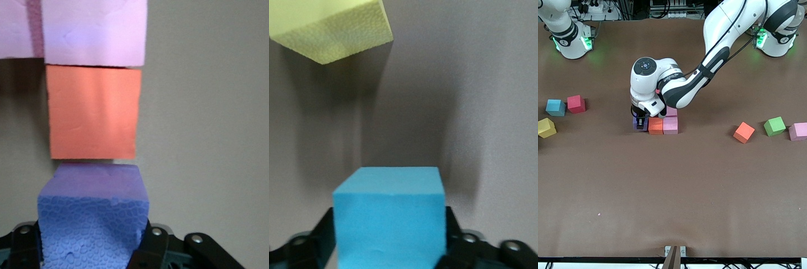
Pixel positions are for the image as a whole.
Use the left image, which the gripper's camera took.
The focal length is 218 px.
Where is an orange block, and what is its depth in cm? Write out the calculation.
Location: (93, 112)
Endpoints: (93, 67), (93, 159)
Size in pixels = 159 − 67 = 92 px
Physical size ≈ 6.1 cm
Distance from the camera = focal length × physical size / size in pixels = 218 × 6.1 / 92 = 14.5 cm
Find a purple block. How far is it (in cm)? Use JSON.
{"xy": [92, 216], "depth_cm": 11.3}
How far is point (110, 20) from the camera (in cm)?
12.4
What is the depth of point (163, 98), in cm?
20.3
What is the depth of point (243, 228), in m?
0.270
